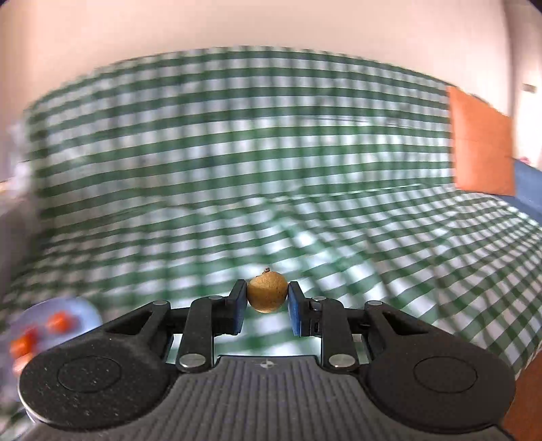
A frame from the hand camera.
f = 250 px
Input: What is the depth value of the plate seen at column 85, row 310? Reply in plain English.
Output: Depth: 11.8 inches.
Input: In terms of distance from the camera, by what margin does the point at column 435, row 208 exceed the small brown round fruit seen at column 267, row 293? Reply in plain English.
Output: 19.2 inches.
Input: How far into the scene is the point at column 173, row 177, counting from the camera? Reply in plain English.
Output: I'd say 23.9 inches.
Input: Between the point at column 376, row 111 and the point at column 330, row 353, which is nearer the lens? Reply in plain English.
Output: The point at column 330, row 353, it seems.
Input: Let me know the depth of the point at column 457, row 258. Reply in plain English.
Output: 16.8 inches.
